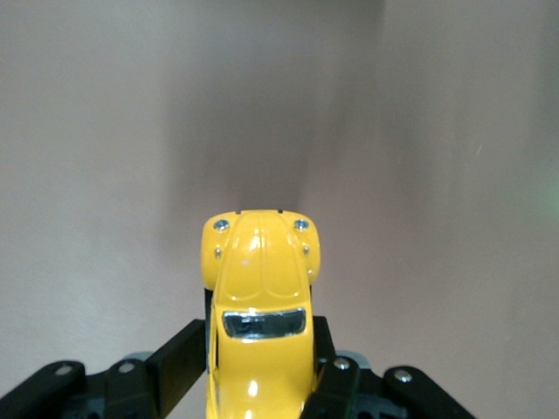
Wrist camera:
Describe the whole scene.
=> A yellow toy car with a rounded, beetle-like body is held between two black gripper fingers at the bottom of the view. Behind it is a plain, slightly shiny grey surface with soft shadows.
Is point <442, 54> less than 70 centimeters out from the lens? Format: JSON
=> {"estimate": true}
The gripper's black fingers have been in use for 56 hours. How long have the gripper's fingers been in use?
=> 56 hours
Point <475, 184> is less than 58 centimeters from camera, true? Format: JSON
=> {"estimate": true}
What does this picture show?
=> It shows a black gripper holding a small yellow toy car in front of a plain grey surface.
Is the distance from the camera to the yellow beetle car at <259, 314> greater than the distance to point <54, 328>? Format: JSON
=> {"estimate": false}
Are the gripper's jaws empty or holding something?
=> They are holding something.
